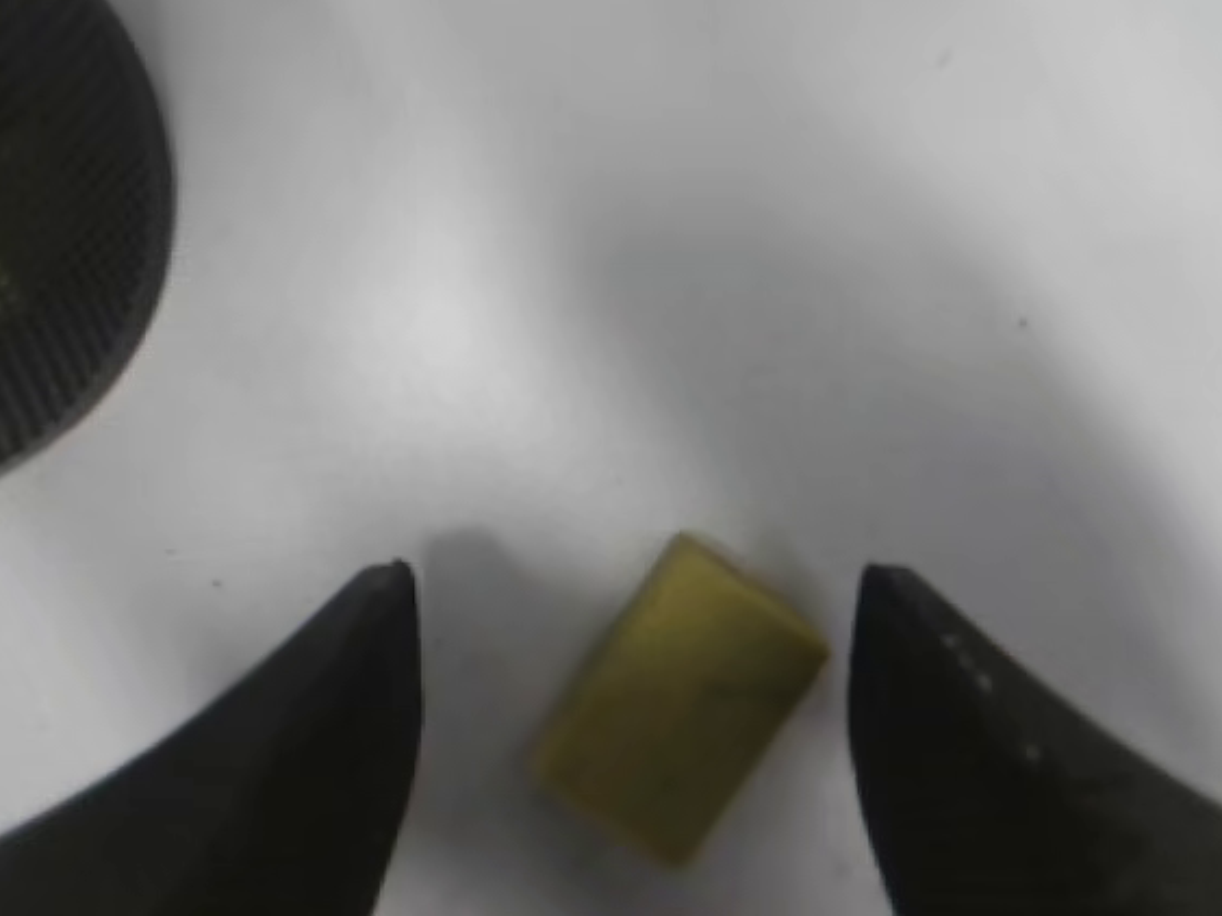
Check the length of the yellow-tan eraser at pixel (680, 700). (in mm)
35 millimeters or so.

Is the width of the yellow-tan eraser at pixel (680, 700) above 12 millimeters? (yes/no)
Yes

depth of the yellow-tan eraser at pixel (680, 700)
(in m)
About 0.129 meters from the camera.

